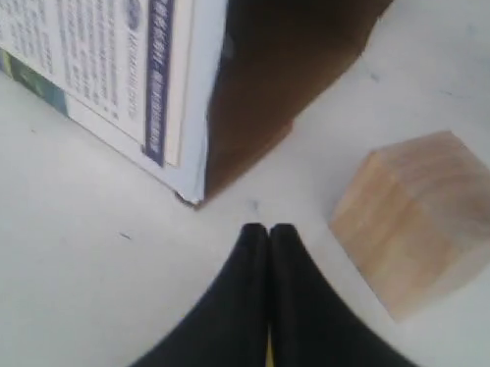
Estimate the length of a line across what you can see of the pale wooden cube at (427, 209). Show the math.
Real size ~ 8.2 cm
Edges: (361, 272), (480, 161)
Apparent size = sqrt((480 - 361)**2 + (272 - 161)**2) = 163 px
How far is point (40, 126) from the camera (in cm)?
26.8
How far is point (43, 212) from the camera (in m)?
0.231
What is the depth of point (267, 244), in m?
0.103
